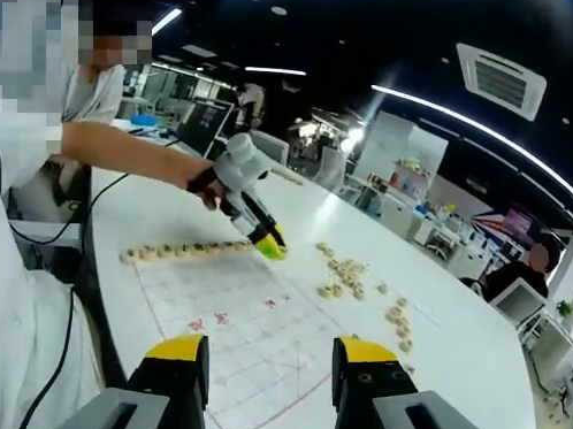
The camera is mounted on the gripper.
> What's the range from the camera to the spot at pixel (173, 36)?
3.69 m
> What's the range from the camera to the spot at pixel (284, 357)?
0.26 m
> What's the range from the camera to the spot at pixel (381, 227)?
1.13 m
